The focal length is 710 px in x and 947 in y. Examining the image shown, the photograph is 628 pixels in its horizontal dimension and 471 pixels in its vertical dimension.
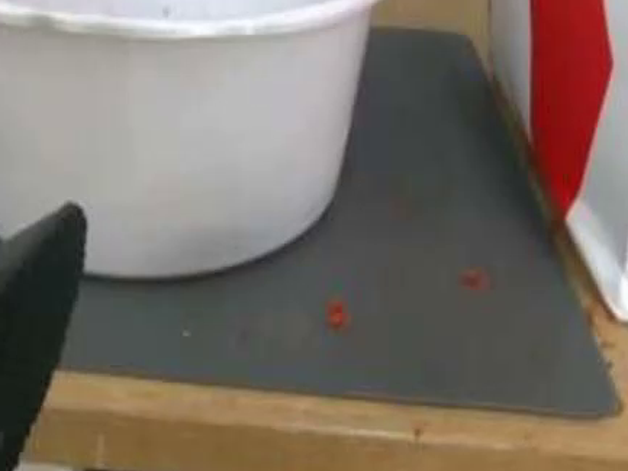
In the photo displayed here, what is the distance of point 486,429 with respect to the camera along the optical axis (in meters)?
0.250

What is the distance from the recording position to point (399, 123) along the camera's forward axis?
0.459 meters

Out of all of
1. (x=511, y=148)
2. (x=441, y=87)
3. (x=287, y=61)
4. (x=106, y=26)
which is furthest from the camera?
(x=441, y=87)

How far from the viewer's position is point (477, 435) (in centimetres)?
24.8

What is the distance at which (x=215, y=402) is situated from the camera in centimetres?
25.4

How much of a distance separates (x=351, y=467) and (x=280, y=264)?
96 mm

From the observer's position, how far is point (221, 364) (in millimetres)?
270

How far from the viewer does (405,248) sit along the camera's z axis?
341 millimetres

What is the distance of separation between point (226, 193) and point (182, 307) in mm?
42

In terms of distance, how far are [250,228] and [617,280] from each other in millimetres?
160

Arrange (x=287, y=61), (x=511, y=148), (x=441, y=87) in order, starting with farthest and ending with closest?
(x=441, y=87) → (x=511, y=148) → (x=287, y=61)

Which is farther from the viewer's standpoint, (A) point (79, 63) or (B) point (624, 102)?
(B) point (624, 102)

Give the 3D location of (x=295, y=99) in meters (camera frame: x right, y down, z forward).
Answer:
(-0.008, -0.042, 0.284)

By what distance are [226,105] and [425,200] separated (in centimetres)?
15.1

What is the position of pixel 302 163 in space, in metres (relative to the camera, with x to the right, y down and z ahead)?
(-0.005, -0.024, 0.308)

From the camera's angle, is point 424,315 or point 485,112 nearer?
point 424,315

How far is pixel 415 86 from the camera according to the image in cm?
52.0

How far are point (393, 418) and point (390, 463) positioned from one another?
12mm

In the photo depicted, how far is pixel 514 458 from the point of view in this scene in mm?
245

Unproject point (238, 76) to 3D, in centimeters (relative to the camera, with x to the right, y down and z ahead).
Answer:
(-2.8, -4.5, 26.2)

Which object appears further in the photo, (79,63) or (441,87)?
(441,87)

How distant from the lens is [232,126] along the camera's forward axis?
27.1 cm
